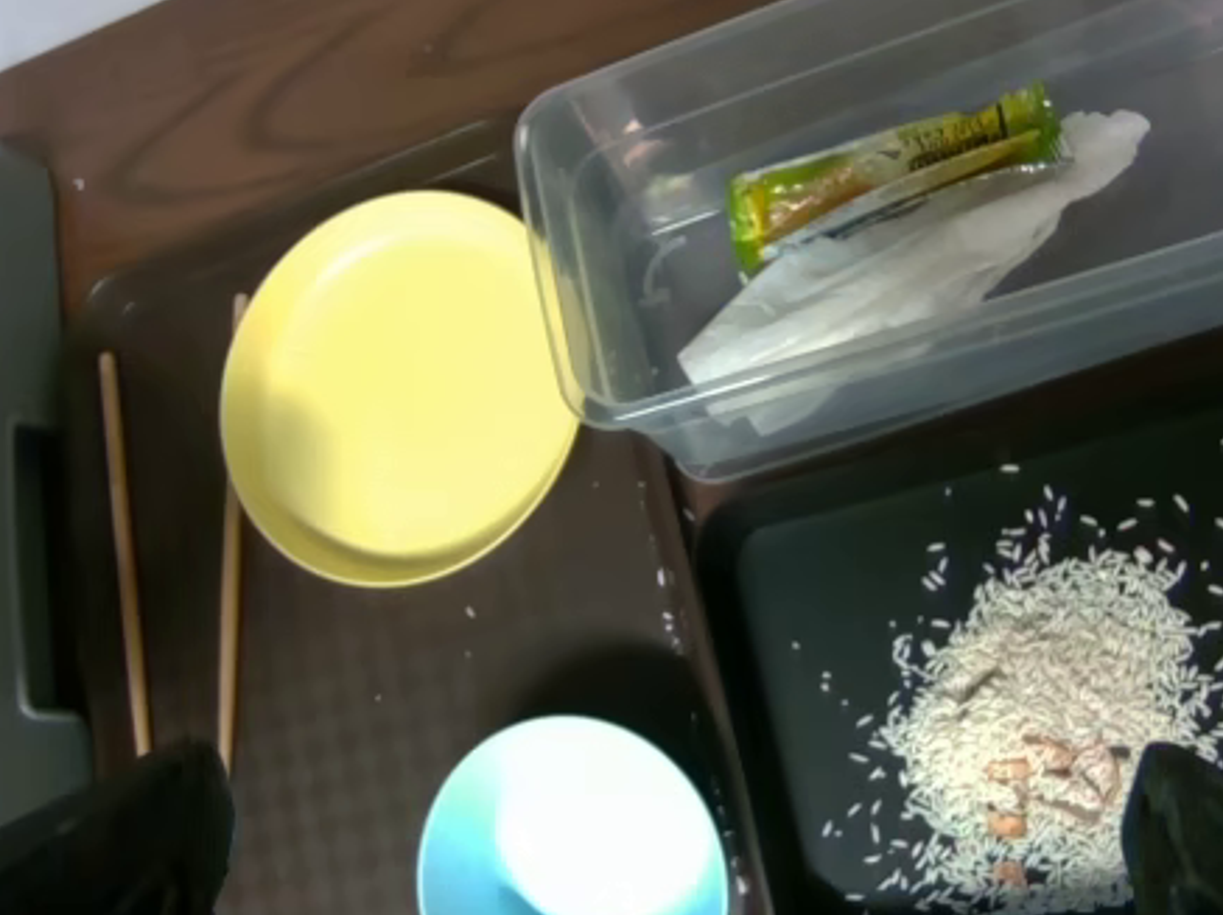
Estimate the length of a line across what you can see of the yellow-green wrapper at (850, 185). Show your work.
Actual span ≈ 13.2 cm
Edge pixels: (732, 229), (1052, 111)
Span in the image = √((1052 − 732)² + (229 − 111)²) = 341 px
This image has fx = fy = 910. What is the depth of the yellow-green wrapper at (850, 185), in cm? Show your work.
Distance = focal length × actual span / span in the image = 910 × 13.2 / 341 = 35.2 cm
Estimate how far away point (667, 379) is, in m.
0.38
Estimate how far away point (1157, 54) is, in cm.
37.1
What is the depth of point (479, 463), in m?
0.42
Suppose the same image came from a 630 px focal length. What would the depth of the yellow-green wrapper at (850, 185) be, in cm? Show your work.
Distance = focal length × actual span / span in the image = 630 × 13.2 / 341 = 24.4 cm
